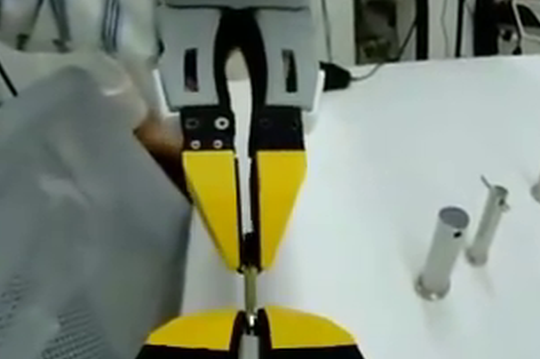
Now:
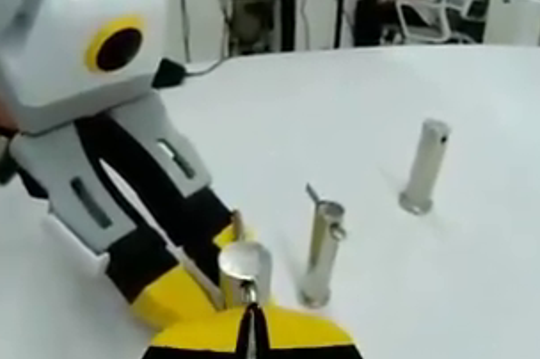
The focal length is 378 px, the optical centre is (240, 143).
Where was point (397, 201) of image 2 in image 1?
[529, 193]
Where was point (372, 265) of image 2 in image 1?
[513, 241]
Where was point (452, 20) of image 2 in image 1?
out of view
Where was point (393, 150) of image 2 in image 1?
[526, 153]
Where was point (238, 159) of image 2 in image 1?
[410, 155]
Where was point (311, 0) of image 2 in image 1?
out of view
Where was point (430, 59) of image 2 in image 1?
out of view
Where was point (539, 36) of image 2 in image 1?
out of view
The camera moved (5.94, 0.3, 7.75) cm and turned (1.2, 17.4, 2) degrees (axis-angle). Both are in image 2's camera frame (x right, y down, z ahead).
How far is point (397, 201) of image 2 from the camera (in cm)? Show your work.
In image 1: (529, 193)
Lens distortion: too large to triangulate
Estimated depth ≈ 25.5 cm
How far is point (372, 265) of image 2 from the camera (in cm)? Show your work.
In image 1: (513, 241)
Lens distortion: too large to triangulate
Estimated depth ≈ 20.6 cm
